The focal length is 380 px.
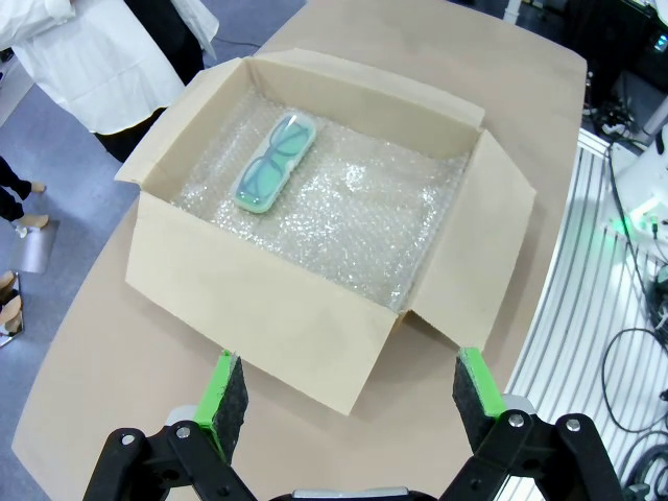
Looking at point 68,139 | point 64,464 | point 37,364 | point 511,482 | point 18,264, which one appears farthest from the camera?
point 68,139

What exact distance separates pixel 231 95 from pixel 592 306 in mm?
705

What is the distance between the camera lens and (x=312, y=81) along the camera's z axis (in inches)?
19.49

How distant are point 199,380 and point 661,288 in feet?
2.687

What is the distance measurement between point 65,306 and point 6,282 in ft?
1.380

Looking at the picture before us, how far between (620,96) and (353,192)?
2.032 meters

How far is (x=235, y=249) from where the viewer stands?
39.4 cm

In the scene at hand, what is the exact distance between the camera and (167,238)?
16.61 inches

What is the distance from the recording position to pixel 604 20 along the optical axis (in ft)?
3.730

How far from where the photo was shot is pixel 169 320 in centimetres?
46.8

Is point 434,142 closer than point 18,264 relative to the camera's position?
Yes

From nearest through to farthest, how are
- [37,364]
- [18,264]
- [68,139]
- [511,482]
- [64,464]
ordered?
[64,464] < [511,482] < [37,364] < [18,264] < [68,139]

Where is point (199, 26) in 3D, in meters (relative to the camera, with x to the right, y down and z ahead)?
(-0.296, -0.508, 0.695)

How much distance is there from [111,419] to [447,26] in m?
0.896

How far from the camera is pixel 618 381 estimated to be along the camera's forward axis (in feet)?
1.691

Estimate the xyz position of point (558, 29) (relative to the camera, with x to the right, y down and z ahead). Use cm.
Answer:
(142.9, -143.6, 179.0)

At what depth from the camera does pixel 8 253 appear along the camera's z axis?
160.2 cm

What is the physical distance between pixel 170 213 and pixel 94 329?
229 millimetres

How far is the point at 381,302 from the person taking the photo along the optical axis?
0.452 m

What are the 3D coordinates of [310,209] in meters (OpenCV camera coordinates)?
(-0.031, -0.063, 0.502)

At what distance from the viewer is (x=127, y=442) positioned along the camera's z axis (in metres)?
0.083

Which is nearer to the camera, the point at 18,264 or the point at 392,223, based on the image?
the point at 392,223

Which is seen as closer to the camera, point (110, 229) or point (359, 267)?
point (359, 267)
